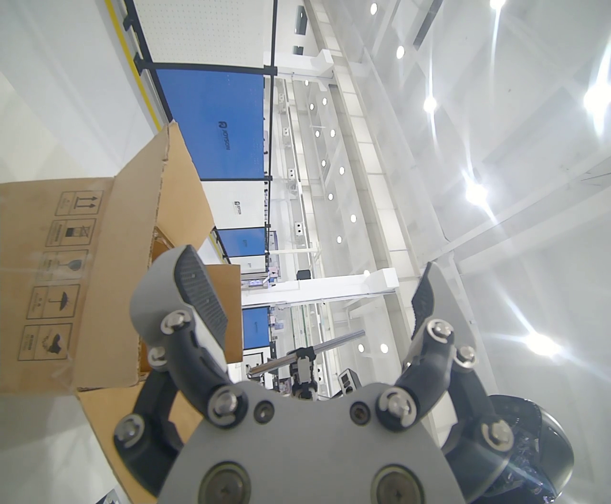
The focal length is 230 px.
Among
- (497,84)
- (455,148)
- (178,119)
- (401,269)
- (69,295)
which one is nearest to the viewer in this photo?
(69,295)

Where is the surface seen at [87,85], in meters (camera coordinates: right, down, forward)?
(-1.290, -0.953, 1.183)

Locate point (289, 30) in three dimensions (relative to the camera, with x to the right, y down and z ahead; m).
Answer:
(-0.799, -7.749, 7.574)

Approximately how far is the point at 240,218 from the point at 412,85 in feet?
16.139

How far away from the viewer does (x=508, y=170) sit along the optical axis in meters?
3.542

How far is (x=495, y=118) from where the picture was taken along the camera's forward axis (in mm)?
3598

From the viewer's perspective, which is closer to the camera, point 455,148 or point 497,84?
point 497,84

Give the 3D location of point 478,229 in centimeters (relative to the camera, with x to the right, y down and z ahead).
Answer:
(299.7, -40.1, 404.8)

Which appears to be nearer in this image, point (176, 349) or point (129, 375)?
point (176, 349)

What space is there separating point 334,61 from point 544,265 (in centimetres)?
785.2

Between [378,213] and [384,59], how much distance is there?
411.9cm

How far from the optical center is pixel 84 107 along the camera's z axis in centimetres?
116.9

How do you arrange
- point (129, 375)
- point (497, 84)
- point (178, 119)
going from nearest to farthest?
1. point (129, 375)
2. point (178, 119)
3. point (497, 84)

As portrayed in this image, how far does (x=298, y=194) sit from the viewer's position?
8.337 meters

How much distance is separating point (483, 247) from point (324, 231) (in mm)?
5016

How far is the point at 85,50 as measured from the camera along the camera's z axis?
1.139 m

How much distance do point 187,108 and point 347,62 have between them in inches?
282.29

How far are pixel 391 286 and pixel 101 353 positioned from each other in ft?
17.830

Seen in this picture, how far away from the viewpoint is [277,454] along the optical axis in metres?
0.050

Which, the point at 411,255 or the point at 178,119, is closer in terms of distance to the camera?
the point at 178,119

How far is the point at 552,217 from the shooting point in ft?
9.978

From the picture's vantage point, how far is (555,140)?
2.878m

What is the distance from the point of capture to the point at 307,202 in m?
8.393
